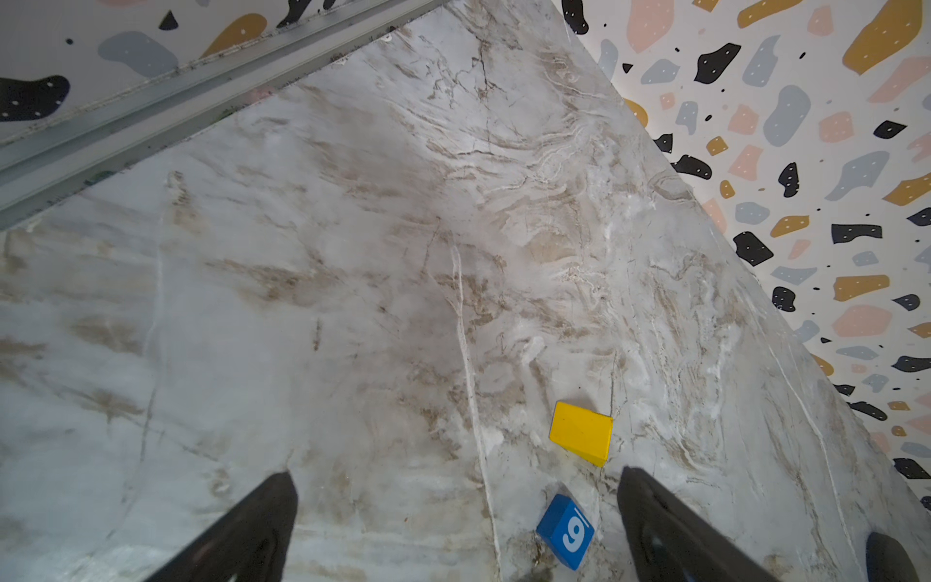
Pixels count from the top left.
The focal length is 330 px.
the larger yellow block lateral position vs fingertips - 93 mm right
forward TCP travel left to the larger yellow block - 119 mm
